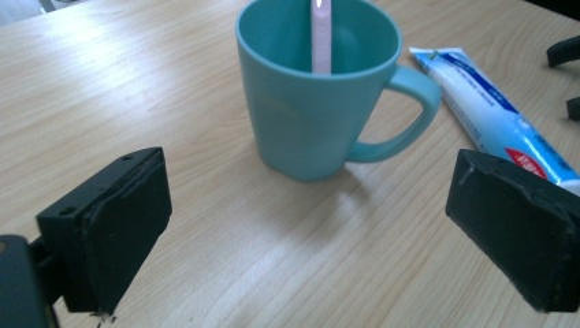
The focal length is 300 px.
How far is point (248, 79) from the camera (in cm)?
15.8
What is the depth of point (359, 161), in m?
0.206
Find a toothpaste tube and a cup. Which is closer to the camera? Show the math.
Toothpaste tube: at (504, 135), depth ≈ 21.9 cm
Cup: at (311, 108), depth ≈ 15.1 cm
Comparison: 15.1 < 21.9
Answer: cup
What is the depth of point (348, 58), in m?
0.205
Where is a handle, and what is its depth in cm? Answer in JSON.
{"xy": [409, 82], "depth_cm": 15.0}
